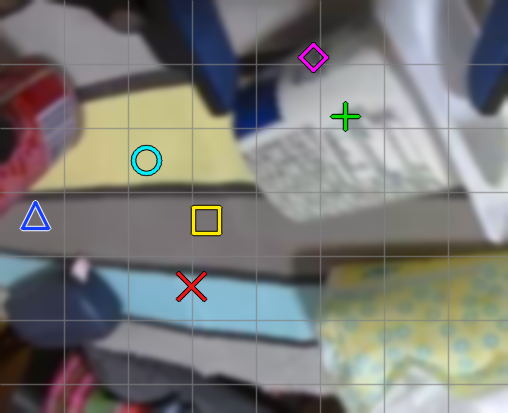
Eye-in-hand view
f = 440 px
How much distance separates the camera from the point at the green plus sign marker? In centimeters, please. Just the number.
9.8

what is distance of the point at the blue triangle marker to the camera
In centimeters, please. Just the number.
25.0

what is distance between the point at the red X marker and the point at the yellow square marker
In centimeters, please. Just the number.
5.3

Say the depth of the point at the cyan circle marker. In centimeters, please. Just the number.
18.7

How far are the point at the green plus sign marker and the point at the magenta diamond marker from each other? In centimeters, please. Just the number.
1.7

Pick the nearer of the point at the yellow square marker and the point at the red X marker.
point at the yellow square marker

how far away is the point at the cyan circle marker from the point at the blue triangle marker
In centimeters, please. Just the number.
11.3

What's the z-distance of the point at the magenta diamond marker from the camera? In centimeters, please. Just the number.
10.2

